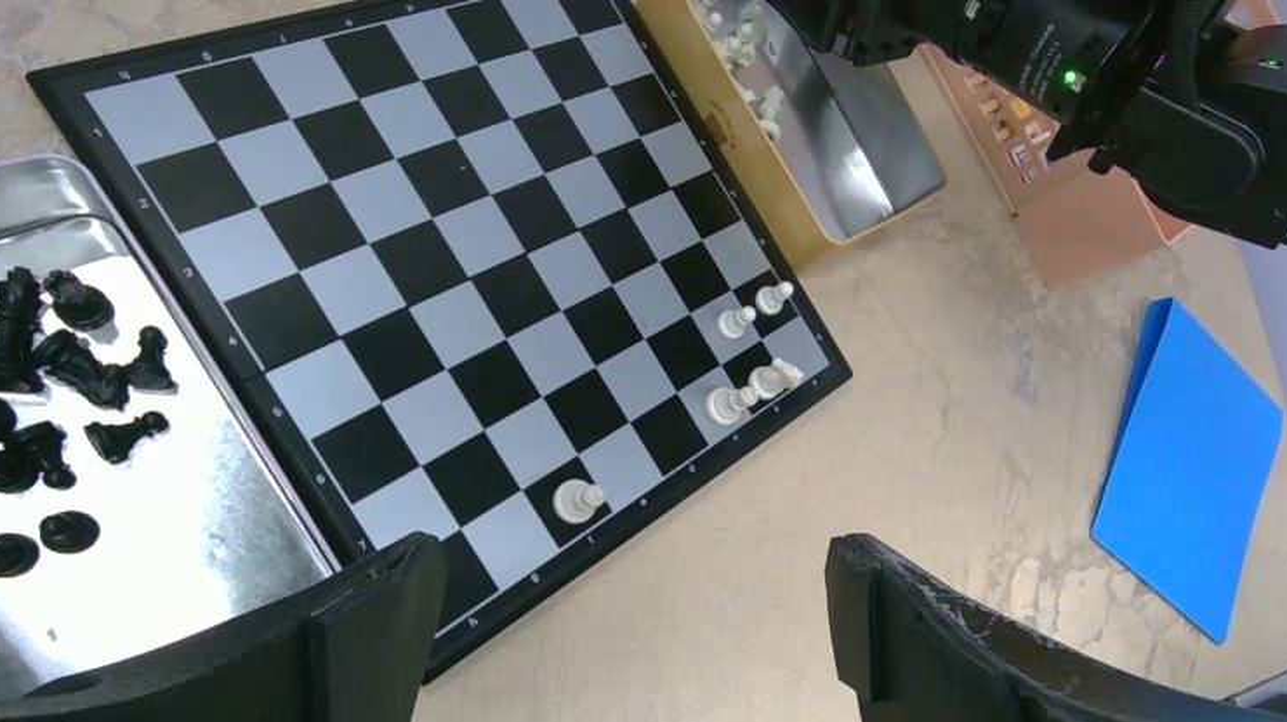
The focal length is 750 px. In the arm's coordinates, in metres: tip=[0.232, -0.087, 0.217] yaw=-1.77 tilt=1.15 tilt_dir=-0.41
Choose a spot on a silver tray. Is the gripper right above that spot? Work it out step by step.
Silver tray: pixel (179, 540)
Spot straight below the gripper: (458, 594)
Error right in the image ~ -0.107 m
Error up in the image ~ 0.017 m
Image right, in the arm's axes = (cos(yaw), sin(yaw)) = (cos(-1.77), sin(-1.77)) = (-0.198, -0.980)
Image up, in the arm's axes = (-sin(yaw), cos(yaw)) = (0.980, -0.198)
Move = error right * image right + error up * image up = -0.107 * (-0.198, -0.980) + 0.017 * (0.980, -0.198) = (0.038, 0.101) m
Goal = tip + move = (0.232, -0.087) + (0.038, 0.101) = (0.270, 0.014) m
Distance to move = sqrt(0.038**2 + 0.101**2) = 0.108 m
Lined up (within 0.02 m)? 0.108 >= 0.02, so no
